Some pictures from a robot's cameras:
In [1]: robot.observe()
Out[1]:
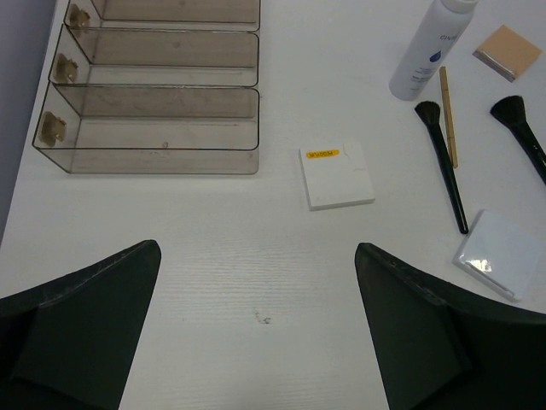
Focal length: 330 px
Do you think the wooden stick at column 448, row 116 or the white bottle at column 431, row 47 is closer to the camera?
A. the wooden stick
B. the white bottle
B. the white bottle
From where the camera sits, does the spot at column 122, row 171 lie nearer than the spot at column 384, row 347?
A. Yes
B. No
B. No
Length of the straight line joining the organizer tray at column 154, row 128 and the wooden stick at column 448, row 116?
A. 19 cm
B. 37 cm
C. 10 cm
B. 37 cm
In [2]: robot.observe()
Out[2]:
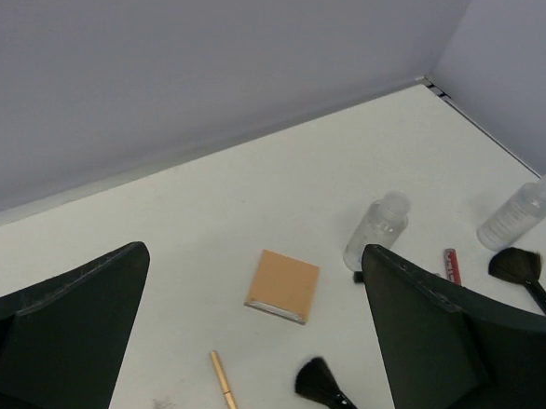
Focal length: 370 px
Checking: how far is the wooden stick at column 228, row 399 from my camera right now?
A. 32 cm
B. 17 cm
A. 32 cm
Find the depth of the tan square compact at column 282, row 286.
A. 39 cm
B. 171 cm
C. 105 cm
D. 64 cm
A. 39 cm
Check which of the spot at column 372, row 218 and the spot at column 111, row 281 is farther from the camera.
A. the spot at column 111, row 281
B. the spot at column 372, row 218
B. the spot at column 372, row 218
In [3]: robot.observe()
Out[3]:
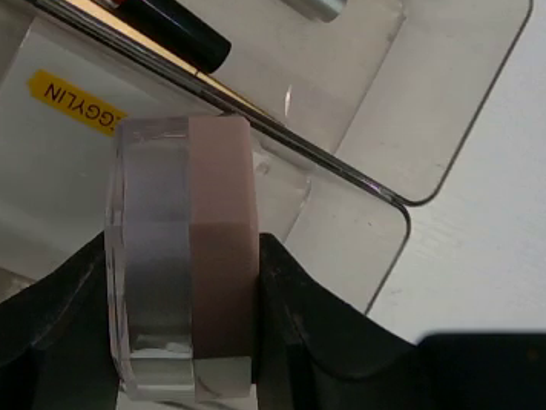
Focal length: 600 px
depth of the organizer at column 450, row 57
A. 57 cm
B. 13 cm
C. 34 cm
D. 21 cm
D. 21 cm
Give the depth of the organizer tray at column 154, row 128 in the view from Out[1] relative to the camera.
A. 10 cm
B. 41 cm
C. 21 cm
B. 41 cm
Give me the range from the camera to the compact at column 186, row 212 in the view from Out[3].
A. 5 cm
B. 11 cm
B. 11 cm
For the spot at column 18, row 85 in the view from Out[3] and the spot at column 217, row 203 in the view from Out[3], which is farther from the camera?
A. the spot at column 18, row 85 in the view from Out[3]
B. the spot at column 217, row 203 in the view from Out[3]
A. the spot at column 18, row 85 in the view from Out[3]
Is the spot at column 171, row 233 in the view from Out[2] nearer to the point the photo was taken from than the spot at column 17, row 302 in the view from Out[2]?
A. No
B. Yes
A. No
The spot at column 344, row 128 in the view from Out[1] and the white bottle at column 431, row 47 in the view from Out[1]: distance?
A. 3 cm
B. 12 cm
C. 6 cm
B. 12 cm
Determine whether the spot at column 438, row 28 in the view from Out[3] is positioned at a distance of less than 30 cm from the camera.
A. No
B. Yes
B. Yes
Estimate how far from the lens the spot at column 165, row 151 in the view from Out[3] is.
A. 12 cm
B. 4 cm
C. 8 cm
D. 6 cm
A. 12 cm
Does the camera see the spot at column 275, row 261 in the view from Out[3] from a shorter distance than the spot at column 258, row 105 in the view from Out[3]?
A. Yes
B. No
A. Yes
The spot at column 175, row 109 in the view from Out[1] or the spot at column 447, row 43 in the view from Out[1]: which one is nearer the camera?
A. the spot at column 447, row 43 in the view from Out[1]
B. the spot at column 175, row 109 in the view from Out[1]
A. the spot at column 447, row 43 in the view from Out[1]
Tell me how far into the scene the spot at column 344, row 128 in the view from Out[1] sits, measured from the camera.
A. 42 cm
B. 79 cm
A. 42 cm
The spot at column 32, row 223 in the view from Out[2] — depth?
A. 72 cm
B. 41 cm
B. 41 cm
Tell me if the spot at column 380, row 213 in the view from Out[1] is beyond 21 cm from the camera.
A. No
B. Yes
B. Yes
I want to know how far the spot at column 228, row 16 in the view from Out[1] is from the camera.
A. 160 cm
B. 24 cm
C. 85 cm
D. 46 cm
D. 46 cm
